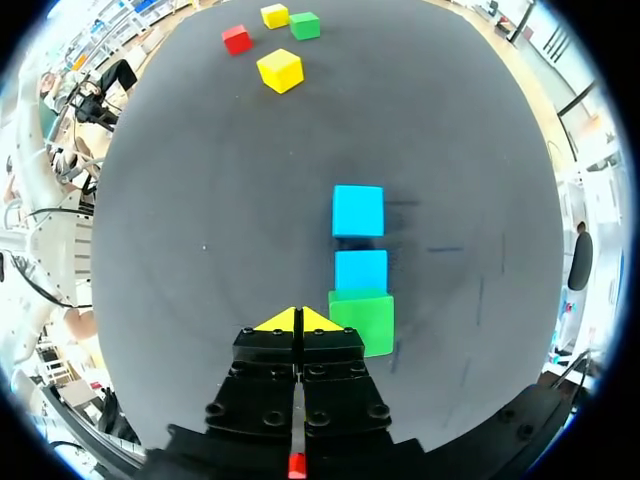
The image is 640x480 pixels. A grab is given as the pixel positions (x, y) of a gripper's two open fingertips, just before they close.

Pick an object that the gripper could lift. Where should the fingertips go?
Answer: [[318, 216], [389, 217]]

